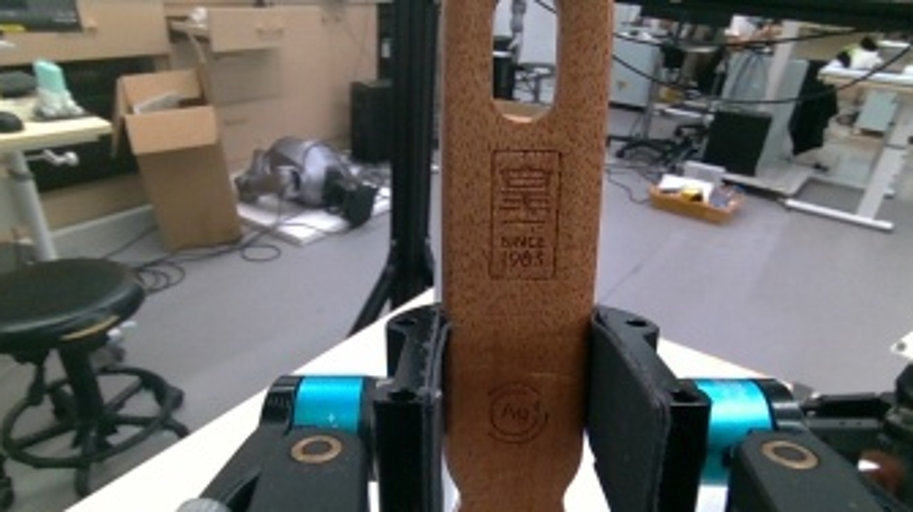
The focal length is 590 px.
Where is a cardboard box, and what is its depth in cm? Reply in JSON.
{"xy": [175, 132], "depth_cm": 193.2}
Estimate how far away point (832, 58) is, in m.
3.107
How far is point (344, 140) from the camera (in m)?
3.343
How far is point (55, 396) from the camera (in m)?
1.336
